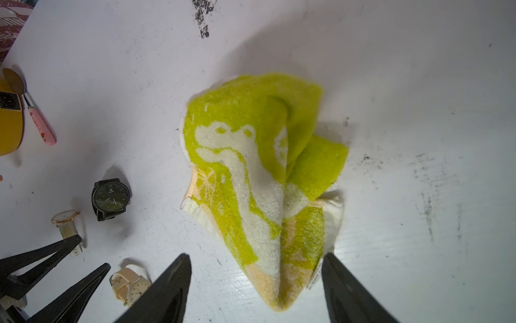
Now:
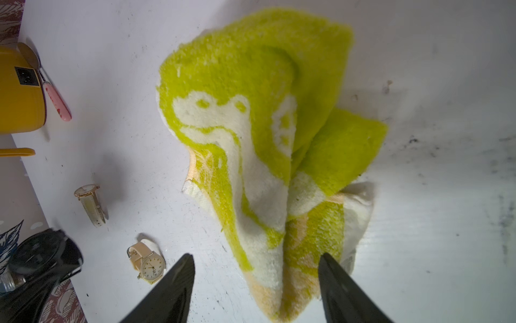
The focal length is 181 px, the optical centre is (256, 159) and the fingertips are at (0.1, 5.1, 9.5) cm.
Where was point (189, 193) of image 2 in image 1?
[187, 210]
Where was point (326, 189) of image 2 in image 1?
[309, 194]
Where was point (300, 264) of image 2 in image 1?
[292, 260]
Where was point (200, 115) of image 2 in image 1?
[216, 139]
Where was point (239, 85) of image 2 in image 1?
[249, 118]
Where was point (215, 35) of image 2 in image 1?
[237, 87]
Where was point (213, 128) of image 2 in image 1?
[223, 149]
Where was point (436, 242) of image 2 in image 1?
[389, 232]
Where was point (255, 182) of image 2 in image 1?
[261, 186]
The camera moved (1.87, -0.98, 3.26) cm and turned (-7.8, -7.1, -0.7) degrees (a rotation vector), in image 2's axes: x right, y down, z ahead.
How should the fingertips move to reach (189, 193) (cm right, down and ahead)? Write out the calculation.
Same point in image 1: (187, 210)
Lens distortion: small
With the camera's turn undone = (187, 210) rotated by (7.8, 7.1, 0.7) degrees = (213, 182)
Parallax in x = 213 - 189 = 24 px
Pixels from centre = 213 - 256 = -43 px
Depth = (focal length · move right - pixels from centre · move ahead) / parallax = (181 · 1.87 - (-43) · 3.26) / 24 = (338.47 - (-140.18)) / 24 = 478.65 / 24 = 19.9 cm
Right of the camera ≈ -7.4 cm
Down from the camera ≈ 3.5 cm
Offset = (right, down, depth) - fingertips = (-7.4, 3.5, 19.9) - (0.1, 5.1, 9.5) = (-7.5, -1.6, 10.4) cm
Between the fingers? no
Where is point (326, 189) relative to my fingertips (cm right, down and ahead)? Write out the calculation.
Same point in image 1: (309, 194)
Lens distortion: small
With the camera's turn undone = (309, 194) rotated by (7.8, 7.1, 0.7) degrees = (333, 171)
Parallax in y = 171 - 189 = -18 px
Pixels from centre = 171 - 159 = 12 px
Depth = (focal length · move down - pixels from centre · move ahead) / parallax = (181 · (-0.98) - 12 · 3.26) / (-18) = (-177.38 - 39.12) / (-18) = -216.5 / (-18) = 12.0 cm
Right of the camera ≈ 4.6 cm
Down from the camera ≈ 1.8 cm
Offset = (right, down, depth) - fingertips = (4.6, 1.8, 12.0) - (0.1, 5.1, 9.5) = (4.5, -3.3, 2.5) cm
Between the fingers? no
